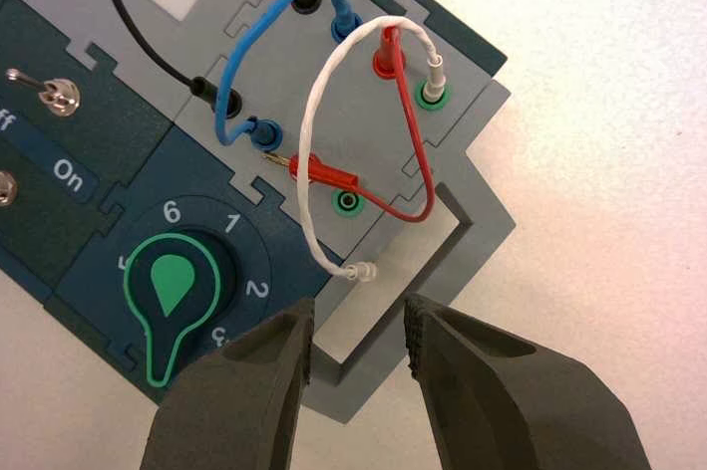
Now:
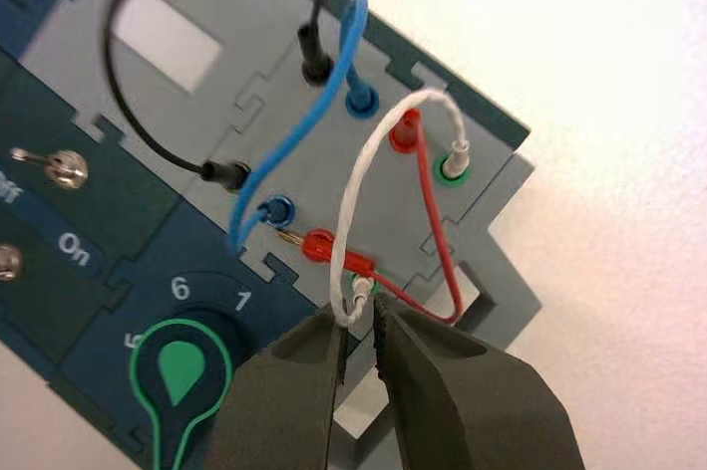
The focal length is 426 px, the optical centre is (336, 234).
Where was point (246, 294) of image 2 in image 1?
[235, 216]
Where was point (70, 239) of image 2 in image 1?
[64, 165]
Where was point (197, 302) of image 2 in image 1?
[188, 225]
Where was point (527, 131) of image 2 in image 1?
[503, 59]
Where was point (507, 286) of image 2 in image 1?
[483, 206]
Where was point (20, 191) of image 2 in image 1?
[14, 119]
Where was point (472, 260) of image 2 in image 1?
[450, 182]
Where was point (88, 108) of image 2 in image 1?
[81, 36]
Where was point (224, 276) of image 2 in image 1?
[214, 200]
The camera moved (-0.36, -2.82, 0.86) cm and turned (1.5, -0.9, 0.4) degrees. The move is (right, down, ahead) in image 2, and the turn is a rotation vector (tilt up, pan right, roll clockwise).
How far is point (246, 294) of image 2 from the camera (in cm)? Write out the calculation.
Match in image 1: (235, 216)
Lens distortion: small
Without the rotation = (235, 216) rotated by (-1.5, 0.9, -0.4) degrees = (242, 228)
Disparity in y = 228 - 294 = -66 px
Pixels from centre = 228 - 234 = -6 px
Depth = (focal length * move down - pixels from centre * move ahead) / disparity = (426 * (-2.82) - (-6) * 0.86) / (-66) = (-1201.32 - (-5.16)) / (-66) = -1196.16 / (-66) = 18.1 cm
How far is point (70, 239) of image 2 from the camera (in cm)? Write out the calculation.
Match in image 1: (64, 165)
Lens distortion: small
Without the rotation = (64, 165) rotated by (-1.5, 0.9, -0.4) degrees = (74, 179)
Disparity in y = 179 - 239 = -60 px
Pixels from centre = 179 - 234 = -55 px
Depth = (focal length * move down - pixels from centre * move ahead) / disparity = (426 * (-2.82) - (-55) * 0.86) / (-60) = (-1201.32 - (-47.3)) / (-60) = -1154.02 / (-60) = 19.2 cm
